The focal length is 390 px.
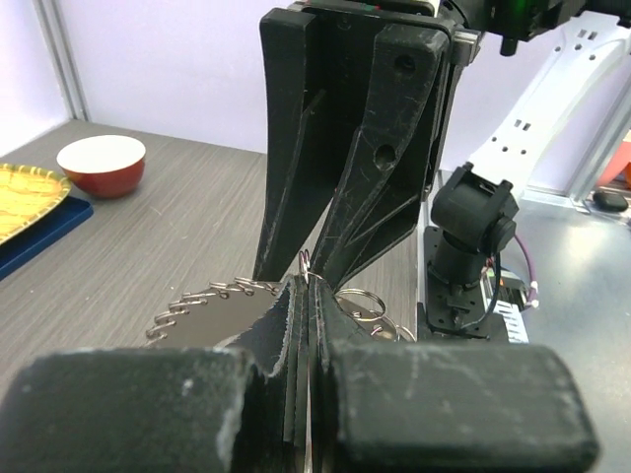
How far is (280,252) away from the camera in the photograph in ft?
0.600

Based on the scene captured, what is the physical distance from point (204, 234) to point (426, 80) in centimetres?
45.4

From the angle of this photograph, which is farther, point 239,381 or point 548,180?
point 548,180

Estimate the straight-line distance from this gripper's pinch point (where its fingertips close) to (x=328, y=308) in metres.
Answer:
0.042

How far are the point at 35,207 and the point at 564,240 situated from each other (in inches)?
30.80

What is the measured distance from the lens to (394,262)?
529 millimetres

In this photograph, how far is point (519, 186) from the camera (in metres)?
0.399

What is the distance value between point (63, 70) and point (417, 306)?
2.636 feet

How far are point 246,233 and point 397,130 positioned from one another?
16.84 inches

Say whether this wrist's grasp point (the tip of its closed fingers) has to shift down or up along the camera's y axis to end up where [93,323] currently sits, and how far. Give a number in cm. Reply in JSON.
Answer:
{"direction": "down", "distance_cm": 7.2}

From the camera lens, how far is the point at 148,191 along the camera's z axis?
23.94 inches

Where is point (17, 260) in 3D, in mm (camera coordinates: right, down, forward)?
(-355, 26, 454)

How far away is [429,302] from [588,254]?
30.3 cm

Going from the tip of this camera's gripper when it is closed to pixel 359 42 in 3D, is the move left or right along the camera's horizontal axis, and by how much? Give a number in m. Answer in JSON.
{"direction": "right", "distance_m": 0.020}

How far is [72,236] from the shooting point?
0.511 meters

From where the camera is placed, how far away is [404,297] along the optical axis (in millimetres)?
480

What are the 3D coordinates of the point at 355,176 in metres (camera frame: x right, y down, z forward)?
(0.015, -0.024, 0.154)

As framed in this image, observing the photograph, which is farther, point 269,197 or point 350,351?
point 269,197

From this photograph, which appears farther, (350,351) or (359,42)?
(359,42)

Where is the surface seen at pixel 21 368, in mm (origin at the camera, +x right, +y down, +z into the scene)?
(-279, 122, 361)

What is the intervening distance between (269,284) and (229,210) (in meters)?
0.447

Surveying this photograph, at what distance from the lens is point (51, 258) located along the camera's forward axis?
0.475 meters

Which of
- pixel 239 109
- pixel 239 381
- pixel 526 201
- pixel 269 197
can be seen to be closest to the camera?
pixel 239 381

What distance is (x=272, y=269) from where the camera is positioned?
0.596 ft

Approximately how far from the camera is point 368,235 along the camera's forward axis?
0.578ft

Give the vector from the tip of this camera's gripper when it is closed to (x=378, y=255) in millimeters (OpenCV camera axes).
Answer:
(34, -10, 43)

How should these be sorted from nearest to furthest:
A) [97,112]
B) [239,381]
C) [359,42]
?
[239,381] → [359,42] → [97,112]
